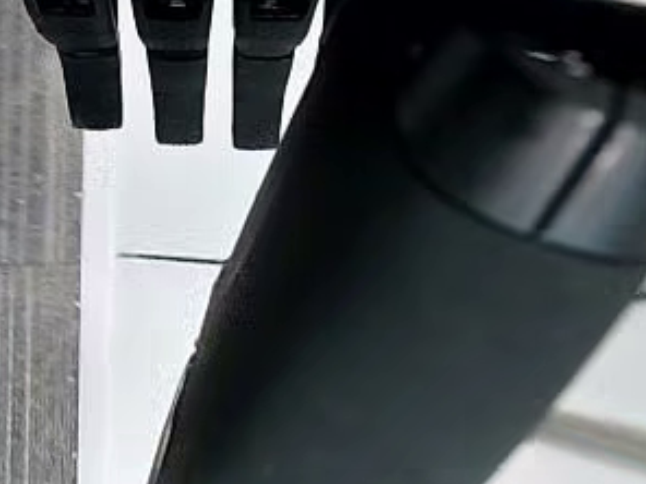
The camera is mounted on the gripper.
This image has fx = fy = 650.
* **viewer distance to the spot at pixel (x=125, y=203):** 518mm
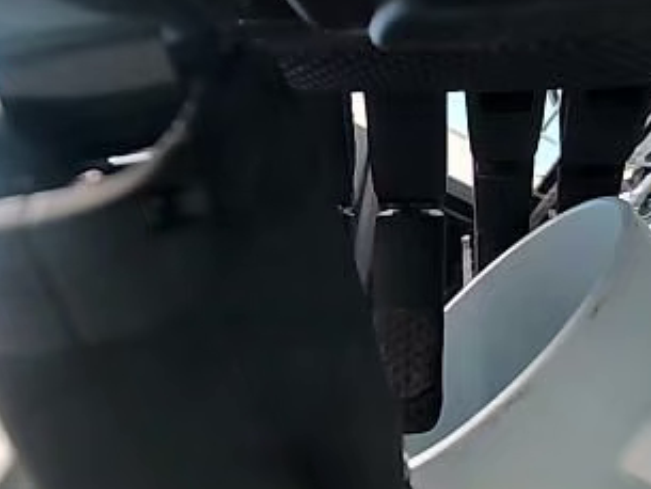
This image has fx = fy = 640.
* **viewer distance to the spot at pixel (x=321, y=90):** 99mm
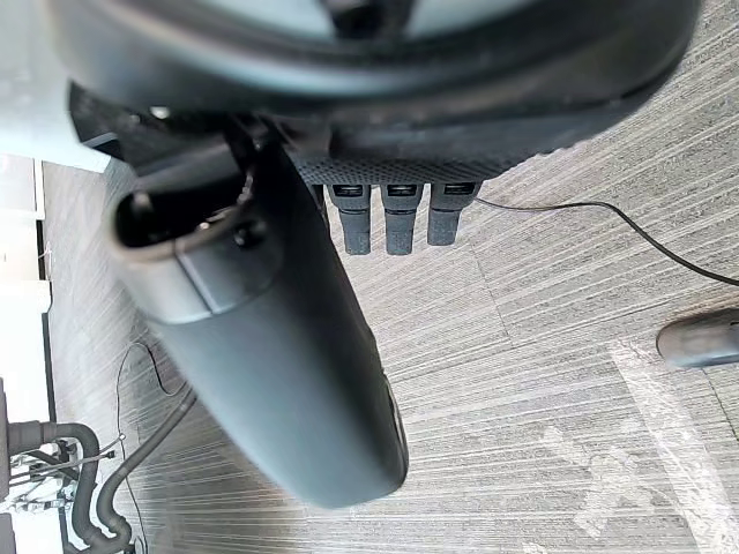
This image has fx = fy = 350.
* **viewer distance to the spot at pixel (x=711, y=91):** 459mm
